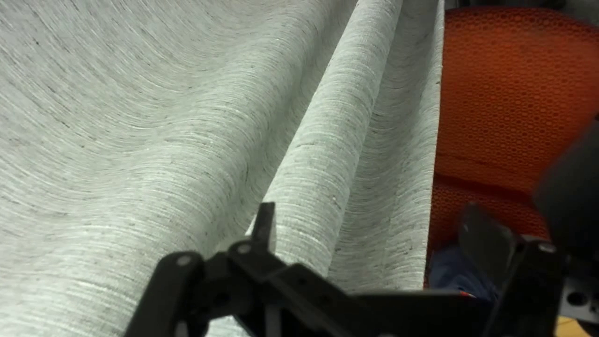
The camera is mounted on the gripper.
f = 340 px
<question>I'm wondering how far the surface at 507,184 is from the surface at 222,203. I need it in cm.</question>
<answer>Around 97.1 cm.</answer>
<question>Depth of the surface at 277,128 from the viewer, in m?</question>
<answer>Around 0.408 m.</answer>
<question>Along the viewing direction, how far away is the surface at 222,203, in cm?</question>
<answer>Around 31.4 cm.</answer>
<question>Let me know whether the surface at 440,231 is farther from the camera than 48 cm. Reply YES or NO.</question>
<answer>YES.</answer>
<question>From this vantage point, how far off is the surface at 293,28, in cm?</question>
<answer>Around 48.2 cm.</answer>
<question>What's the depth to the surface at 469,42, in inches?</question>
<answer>Around 32.7 in.</answer>
